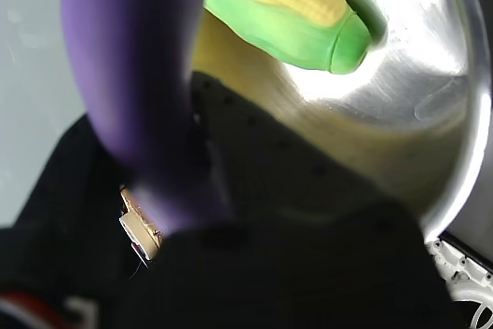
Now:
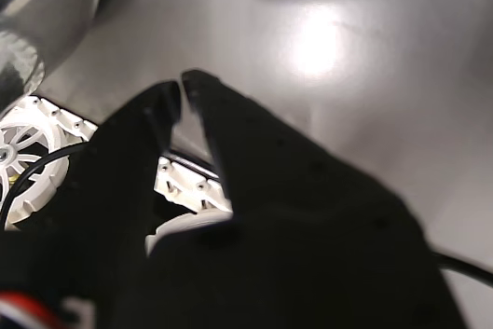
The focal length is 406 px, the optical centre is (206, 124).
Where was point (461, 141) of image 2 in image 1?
out of view
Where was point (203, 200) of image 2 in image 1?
[458, 272]
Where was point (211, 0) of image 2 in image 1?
out of view
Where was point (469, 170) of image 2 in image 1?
out of view
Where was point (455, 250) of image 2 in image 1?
out of view
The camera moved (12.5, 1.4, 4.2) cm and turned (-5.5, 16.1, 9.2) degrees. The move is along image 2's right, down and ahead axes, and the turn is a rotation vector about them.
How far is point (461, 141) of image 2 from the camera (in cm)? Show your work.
Match in image 1: out of view, so can't triangulate
Depth ≈ 11.7 cm
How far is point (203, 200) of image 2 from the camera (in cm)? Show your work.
Match in image 1: (458, 272)
Lens distortion: too large to triangulate
Depth ≈ 22.9 cm
